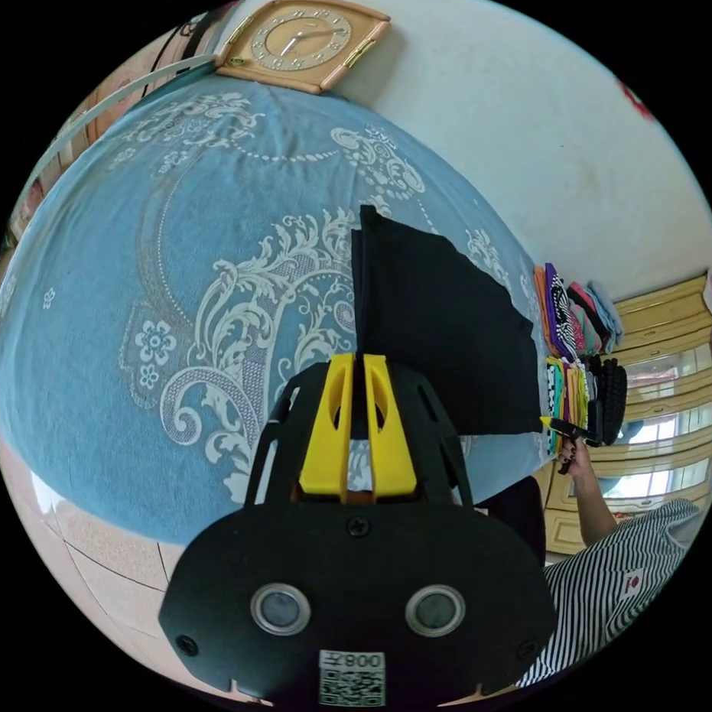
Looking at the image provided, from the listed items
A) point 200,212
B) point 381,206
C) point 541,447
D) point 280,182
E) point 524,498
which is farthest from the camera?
point 541,447

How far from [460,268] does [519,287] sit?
0.605 meters

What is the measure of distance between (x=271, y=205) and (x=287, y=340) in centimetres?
23.9

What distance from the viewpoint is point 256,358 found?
250 millimetres

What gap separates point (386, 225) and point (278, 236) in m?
0.230

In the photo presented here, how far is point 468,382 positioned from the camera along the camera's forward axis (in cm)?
43.6

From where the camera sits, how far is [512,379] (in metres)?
0.554

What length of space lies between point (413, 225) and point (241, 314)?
0.452m

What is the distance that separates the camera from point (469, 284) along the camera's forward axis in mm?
506

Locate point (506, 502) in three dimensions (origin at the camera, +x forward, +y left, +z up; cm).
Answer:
(54.8, -54.7, -52.3)

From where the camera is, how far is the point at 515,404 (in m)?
0.545

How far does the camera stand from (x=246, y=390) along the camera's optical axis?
237mm

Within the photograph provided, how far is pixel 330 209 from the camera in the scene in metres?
0.353

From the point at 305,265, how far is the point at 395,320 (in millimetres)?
178

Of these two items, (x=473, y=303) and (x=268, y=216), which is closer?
(x=268, y=216)

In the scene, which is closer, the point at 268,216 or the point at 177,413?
the point at 177,413

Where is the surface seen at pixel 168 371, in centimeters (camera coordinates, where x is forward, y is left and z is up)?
(19.3, 21.7, -1.5)

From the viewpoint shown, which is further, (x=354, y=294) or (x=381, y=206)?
(x=381, y=206)

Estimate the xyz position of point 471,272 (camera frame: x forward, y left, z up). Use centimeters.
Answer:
(52.6, -32.0, 23.5)

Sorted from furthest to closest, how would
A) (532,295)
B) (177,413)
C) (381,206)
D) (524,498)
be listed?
(532,295) > (524,498) > (381,206) > (177,413)

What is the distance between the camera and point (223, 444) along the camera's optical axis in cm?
20.9

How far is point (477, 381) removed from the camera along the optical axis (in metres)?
0.455

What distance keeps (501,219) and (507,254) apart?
32.4 cm
